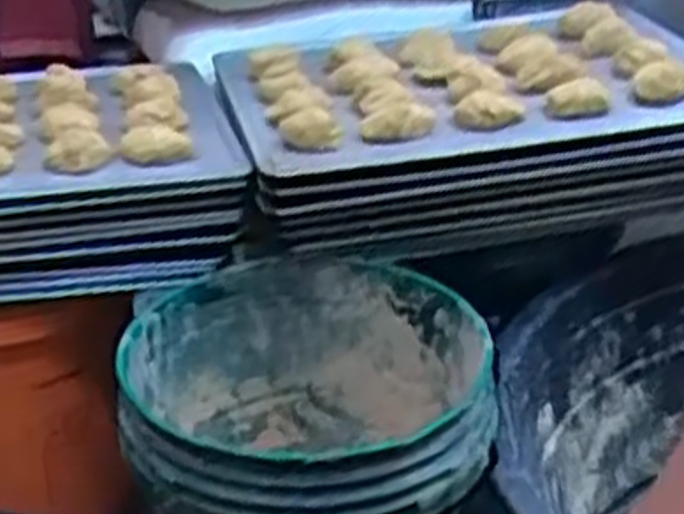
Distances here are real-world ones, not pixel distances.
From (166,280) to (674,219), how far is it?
1.568ft

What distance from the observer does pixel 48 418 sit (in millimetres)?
1156

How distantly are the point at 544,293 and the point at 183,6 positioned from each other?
467 mm

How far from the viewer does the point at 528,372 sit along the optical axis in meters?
1.037

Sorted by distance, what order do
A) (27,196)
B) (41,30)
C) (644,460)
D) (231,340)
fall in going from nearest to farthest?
1. (27,196)
2. (231,340)
3. (644,460)
4. (41,30)

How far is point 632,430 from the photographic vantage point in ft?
3.887

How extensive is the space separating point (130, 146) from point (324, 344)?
25.0 centimetres

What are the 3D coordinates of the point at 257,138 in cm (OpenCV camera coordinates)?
(-7.2, -10.1, 102.0)

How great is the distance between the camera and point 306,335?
107.5 cm

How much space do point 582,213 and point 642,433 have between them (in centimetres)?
24.4

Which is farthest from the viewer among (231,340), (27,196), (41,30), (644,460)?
(41,30)

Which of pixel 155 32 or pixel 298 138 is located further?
pixel 155 32

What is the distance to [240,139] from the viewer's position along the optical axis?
1025 mm

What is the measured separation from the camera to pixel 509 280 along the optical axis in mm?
1106

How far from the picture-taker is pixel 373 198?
101.1cm

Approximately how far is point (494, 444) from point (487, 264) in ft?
0.760

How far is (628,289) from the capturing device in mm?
1148

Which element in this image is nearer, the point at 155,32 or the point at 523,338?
the point at 523,338

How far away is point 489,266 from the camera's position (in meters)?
1.090

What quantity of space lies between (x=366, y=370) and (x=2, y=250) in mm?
341

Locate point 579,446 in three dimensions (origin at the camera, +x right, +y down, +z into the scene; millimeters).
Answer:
(218, 175, 1126)

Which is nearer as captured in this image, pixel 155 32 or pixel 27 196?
pixel 27 196

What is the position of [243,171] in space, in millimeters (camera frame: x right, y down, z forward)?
(-82, -71, 997)
